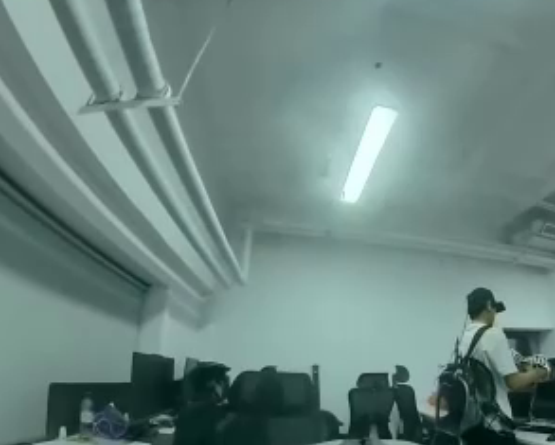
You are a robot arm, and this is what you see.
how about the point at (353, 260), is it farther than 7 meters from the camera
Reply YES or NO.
NO
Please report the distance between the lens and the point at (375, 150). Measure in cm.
228.5 centimeters.
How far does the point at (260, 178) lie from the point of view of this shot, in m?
Close to 3.351 meters.
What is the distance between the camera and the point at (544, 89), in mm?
Around 1916 millimeters.
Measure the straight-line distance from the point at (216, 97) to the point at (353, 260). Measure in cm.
Straight line: 224.3 centimeters.
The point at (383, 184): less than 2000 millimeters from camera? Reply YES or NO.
NO
